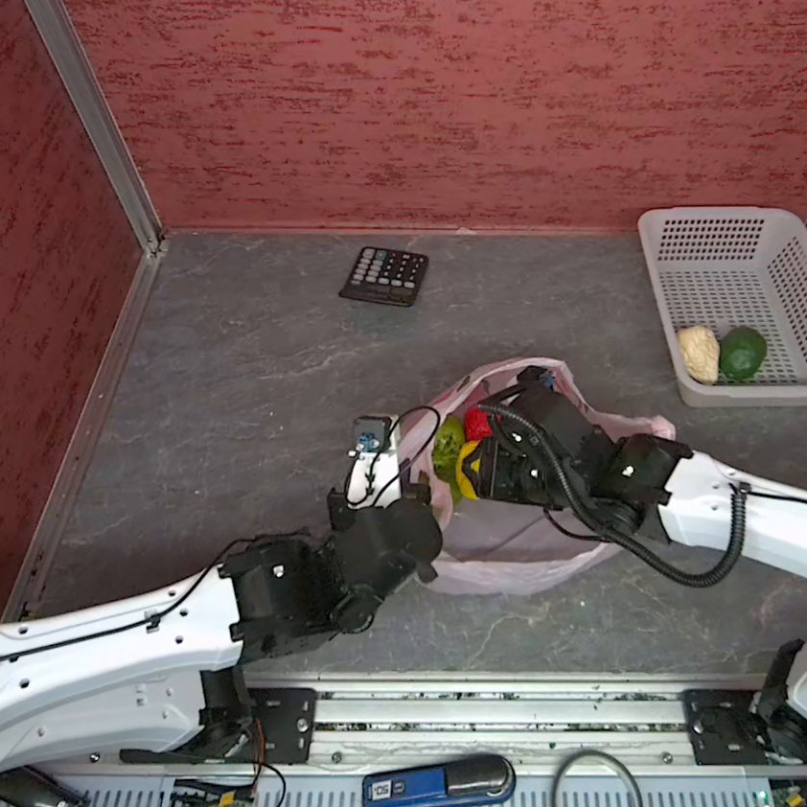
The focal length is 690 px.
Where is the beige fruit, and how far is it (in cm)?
(700, 350), 101.2 cm
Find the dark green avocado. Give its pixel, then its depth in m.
(743, 352), 1.001 m
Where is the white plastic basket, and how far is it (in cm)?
(760, 268), 118.1 cm
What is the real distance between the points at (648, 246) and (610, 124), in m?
0.20
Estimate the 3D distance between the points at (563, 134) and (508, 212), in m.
0.19
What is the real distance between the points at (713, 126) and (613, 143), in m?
0.16
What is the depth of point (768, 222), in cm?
115.0
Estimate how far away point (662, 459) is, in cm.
59.5
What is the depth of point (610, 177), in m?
1.18
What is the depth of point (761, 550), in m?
0.52
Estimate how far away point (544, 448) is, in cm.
61.1
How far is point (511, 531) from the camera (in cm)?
89.7
